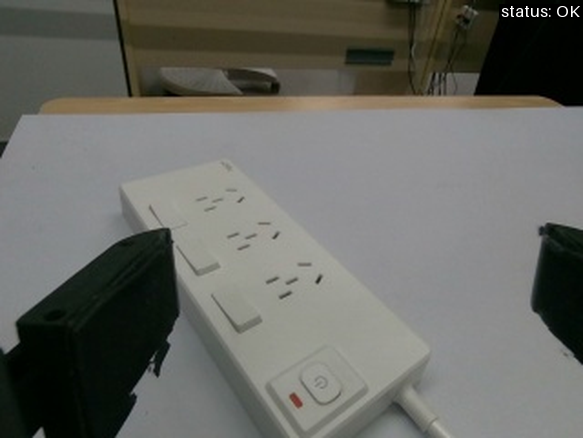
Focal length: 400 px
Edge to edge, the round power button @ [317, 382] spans 2 centimetres.
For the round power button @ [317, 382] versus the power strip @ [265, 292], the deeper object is the power strip.
